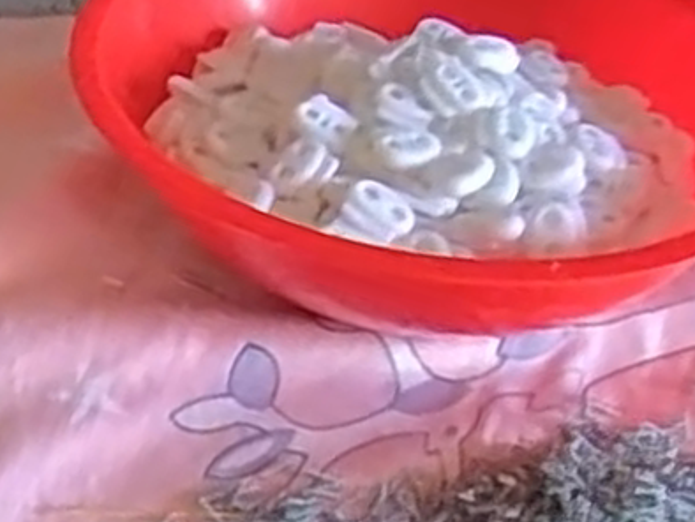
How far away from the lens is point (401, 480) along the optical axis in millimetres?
380

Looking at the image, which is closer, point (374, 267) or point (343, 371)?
point (374, 267)

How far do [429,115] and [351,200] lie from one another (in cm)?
5.0

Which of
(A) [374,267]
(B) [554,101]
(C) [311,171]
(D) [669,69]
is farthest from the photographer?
(D) [669,69]

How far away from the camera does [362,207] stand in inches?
14.82

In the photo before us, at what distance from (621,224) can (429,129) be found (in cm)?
6.8

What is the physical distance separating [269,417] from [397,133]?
9.9cm

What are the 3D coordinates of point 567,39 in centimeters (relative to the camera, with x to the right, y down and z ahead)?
(8.8, -8.9, 50.4)

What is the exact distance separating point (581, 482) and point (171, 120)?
0.601ft

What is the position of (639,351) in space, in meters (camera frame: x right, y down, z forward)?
(0.101, 0.031, 0.438)

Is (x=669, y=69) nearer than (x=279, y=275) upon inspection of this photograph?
No

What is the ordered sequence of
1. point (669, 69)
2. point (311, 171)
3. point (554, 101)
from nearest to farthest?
point (311, 171)
point (554, 101)
point (669, 69)

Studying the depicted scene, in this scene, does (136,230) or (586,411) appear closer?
(586,411)

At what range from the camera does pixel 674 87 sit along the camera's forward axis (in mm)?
488

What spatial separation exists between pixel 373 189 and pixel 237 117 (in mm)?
65

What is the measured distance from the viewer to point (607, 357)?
1.422 ft

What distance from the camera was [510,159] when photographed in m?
0.40

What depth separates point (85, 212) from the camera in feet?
1.51

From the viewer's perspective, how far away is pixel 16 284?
0.42 meters

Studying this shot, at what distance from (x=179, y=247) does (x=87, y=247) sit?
0.107 feet

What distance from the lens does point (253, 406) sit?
40.0 cm

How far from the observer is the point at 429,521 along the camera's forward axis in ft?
1.21

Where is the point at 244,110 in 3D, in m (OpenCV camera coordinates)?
(-0.035, -0.051, 0.424)
